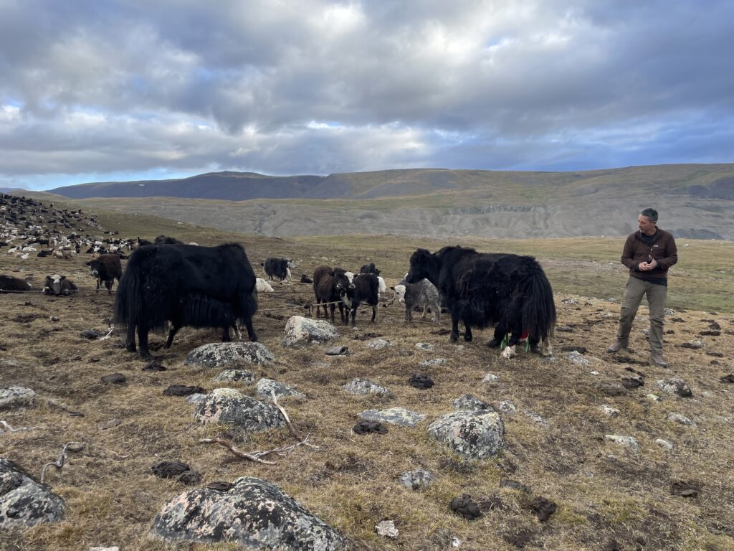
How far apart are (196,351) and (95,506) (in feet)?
15.0

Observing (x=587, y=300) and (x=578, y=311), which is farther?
(x=587, y=300)

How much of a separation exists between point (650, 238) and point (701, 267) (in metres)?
42.2

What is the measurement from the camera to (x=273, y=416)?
5309mm

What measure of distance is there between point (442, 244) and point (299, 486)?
6531 cm

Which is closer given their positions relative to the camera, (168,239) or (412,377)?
(412,377)

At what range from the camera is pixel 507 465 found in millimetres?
4844

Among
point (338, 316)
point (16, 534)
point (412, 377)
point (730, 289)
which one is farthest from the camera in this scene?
point (730, 289)

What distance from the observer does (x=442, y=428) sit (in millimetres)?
5242

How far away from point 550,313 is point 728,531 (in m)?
5.17

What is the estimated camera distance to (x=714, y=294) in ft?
88.7

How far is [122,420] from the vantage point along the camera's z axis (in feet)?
17.4

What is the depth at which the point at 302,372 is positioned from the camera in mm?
7715

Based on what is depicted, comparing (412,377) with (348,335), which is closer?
(412,377)

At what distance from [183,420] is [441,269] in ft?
25.2

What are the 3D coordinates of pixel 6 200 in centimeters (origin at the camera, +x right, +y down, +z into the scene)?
(-3462, -720, 4112)

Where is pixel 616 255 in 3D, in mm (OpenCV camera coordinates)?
(29773, -2435, 51000)

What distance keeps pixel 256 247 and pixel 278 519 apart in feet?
118

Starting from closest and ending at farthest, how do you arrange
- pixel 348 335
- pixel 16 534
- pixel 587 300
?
pixel 16 534 < pixel 348 335 < pixel 587 300

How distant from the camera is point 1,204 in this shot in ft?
127

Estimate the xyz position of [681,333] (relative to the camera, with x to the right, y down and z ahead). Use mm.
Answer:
(9170, 1704, 12484)

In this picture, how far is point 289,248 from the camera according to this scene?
40344 mm

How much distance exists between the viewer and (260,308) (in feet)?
47.5
